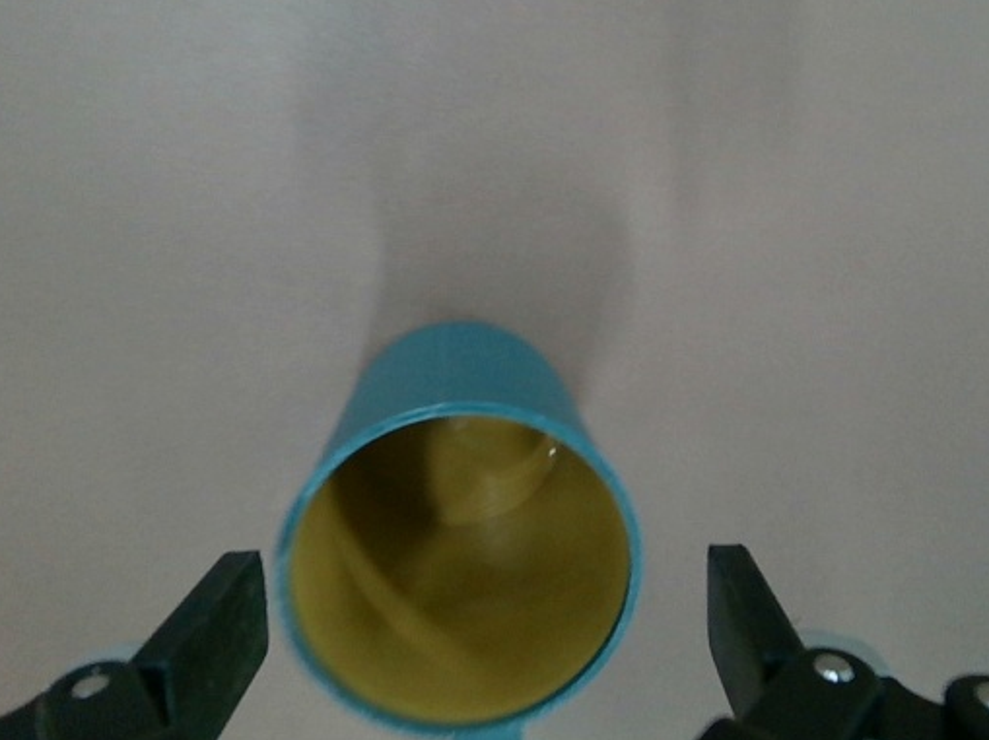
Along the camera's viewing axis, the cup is 25.3 centimeters out.
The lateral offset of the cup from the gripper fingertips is 1.4 centimeters left.
